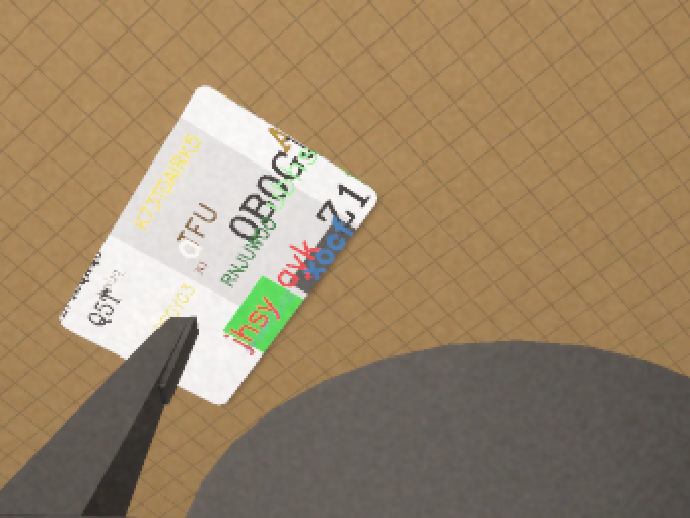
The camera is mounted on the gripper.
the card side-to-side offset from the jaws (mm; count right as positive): -64
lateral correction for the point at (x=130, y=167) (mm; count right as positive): -85
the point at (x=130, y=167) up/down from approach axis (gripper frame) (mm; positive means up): +7
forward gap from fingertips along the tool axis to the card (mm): 58
